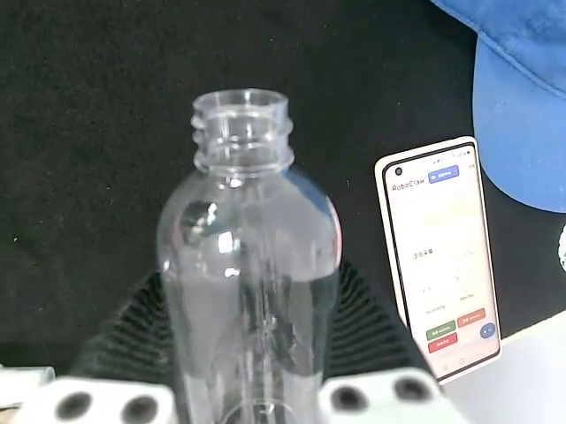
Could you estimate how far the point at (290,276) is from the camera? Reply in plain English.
The depth is 3.8 inches.
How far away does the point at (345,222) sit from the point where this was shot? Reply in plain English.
Approximately 9.6 inches.
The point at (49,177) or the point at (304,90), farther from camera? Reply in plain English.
The point at (304,90) is more distant.
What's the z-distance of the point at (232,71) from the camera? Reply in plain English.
That's 8.5 inches.
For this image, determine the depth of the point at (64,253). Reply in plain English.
Depth: 8.0 inches.
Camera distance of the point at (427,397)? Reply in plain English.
Somewhere near 3.0 inches.
